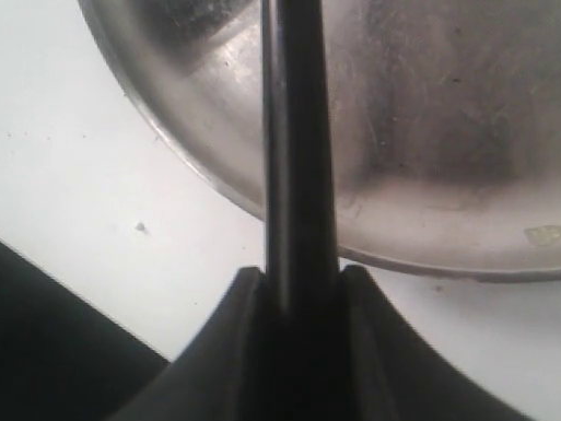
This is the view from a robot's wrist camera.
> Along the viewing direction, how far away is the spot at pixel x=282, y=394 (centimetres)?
10.3 centimetres.
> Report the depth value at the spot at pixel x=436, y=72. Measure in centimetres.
16.0 centimetres.
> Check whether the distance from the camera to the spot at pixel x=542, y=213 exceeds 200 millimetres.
No.
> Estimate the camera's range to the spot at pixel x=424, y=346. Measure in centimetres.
9.2 centimetres.
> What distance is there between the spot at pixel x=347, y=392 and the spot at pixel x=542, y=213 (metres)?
0.085 metres.
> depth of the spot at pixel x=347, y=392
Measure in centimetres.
10.3 centimetres.
